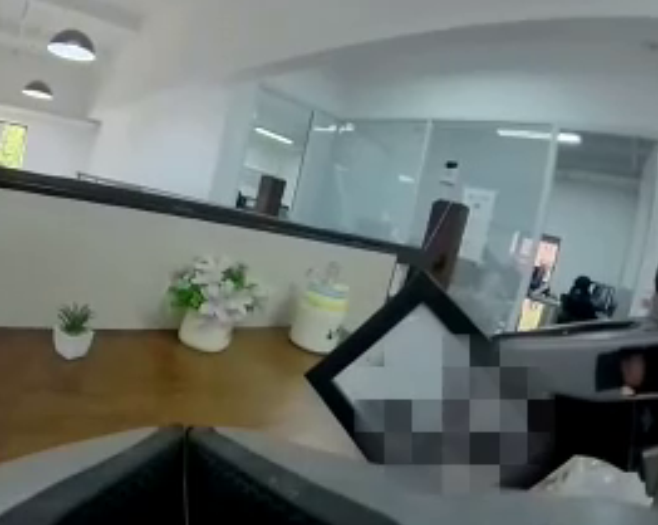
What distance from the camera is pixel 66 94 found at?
442.7 centimetres

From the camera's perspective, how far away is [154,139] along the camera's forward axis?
411.0cm

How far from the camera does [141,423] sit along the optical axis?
0.434 meters

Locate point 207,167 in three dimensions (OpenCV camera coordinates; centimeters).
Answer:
(-116.1, -96.0, 355.9)

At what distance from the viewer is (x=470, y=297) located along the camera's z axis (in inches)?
152.23

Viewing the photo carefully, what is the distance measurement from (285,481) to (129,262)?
69.8cm

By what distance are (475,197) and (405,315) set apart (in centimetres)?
396.0

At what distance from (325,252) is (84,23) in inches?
206.34

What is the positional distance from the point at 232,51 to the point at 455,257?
2.689m

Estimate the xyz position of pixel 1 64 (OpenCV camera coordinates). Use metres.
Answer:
(-4.396, -2.948, 3.575)

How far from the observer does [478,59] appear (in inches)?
128.69

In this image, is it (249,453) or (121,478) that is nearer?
(121,478)

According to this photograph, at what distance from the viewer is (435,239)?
6.518 ft

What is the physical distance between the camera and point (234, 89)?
3550 mm

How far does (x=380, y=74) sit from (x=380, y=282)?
10.232ft

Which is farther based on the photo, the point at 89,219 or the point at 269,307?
the point at 269,307

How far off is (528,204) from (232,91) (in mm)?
2991

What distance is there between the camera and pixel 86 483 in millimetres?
63

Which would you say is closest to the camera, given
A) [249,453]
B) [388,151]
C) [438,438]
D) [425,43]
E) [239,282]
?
[249,453]

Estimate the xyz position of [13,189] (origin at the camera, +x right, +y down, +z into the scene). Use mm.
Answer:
(-503, -122, 464)

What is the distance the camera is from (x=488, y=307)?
147.91 inches

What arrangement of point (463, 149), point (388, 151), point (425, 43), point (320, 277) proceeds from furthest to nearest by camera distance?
point (388, 151)
point (463, 149)
point (425, 43)
point (320, 277)

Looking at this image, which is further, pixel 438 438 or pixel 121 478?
pixel 438 438
